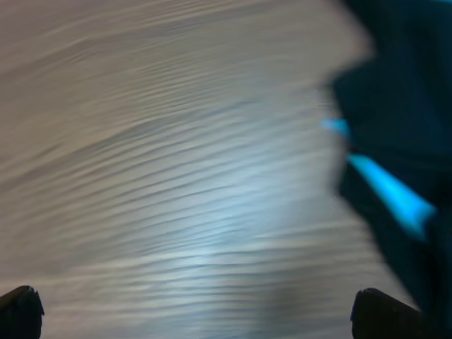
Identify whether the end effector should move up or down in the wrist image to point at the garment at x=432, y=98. Up
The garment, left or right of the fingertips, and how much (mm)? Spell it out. One hundred sixty-eight millimetres right
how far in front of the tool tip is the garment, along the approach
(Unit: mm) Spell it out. One hundred seventy millimetres
